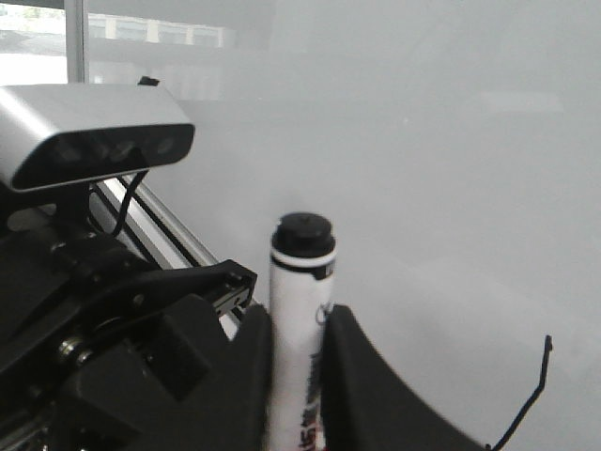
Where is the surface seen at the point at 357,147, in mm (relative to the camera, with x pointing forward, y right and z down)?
(260, 30, -38)

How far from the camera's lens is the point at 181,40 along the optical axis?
1.332 ft

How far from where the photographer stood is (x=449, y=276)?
0.227 m

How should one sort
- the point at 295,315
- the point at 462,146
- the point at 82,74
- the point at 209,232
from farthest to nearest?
the point at 82,74
the point at 209,232
the point at 462,146
the point at 295,315

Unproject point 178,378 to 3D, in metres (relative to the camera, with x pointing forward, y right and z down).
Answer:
(0.151, -0.041, 0.053)

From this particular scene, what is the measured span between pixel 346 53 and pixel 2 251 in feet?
0.629

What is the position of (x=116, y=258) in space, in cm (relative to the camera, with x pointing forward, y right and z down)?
(16.2, -6.6, 1.5)

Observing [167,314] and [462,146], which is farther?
[462,146]

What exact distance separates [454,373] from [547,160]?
4.52 inches

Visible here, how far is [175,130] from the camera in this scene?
0.546 feet

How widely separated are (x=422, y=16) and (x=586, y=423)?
192 mm

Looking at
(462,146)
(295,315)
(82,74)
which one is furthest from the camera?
(82,74)

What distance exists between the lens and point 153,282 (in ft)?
0.554

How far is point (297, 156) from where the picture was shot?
299mm

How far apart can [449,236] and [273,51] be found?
171 millimetres

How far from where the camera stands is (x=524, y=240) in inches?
7.77

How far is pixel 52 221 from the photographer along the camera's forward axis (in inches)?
6.74

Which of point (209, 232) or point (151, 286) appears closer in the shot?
point (151, 286)

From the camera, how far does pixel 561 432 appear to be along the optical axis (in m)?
0.198

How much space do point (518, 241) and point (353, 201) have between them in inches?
3.77

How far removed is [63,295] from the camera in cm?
14.9

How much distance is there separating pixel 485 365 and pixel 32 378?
188mm

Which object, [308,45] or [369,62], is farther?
[308,45]
